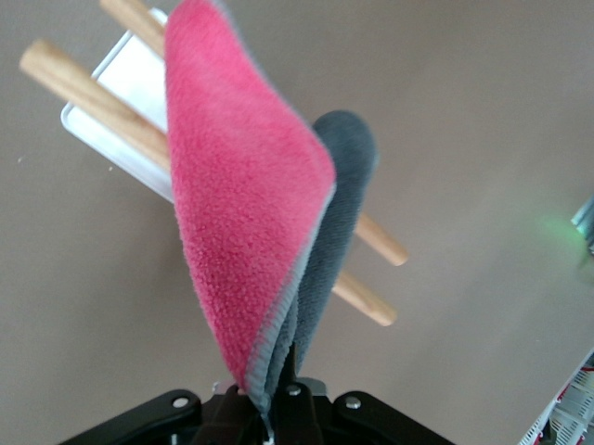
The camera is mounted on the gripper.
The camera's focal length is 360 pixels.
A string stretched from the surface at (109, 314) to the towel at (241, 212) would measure 23.5 centimeters.
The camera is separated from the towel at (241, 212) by 12.7 centimeters.
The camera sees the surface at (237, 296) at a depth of 11.7 centimeters.
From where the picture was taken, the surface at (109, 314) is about 29.9 centimeters away.
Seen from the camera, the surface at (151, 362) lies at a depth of 32.4 centimeters.
